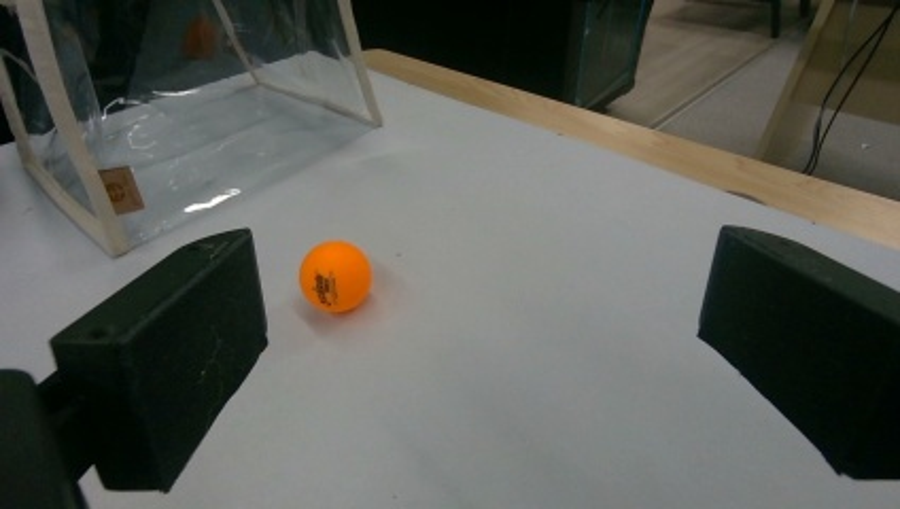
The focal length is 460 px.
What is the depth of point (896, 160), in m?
1.603
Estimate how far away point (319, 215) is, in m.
0.343
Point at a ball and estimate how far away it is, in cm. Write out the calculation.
Pixel: (334, 278)
Edge pixels: (336, 240), (336, 314)
Span in the image = 314 - 240 = 74 px
Actual span ≈ 4.1 cm
Distance from the camera = focal length · actual span / span in the image = 460 · 4.1 / 74 = 25.5 cm
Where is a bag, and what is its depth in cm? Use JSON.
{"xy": [122, 189], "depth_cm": 30.4}
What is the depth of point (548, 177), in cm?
36.6
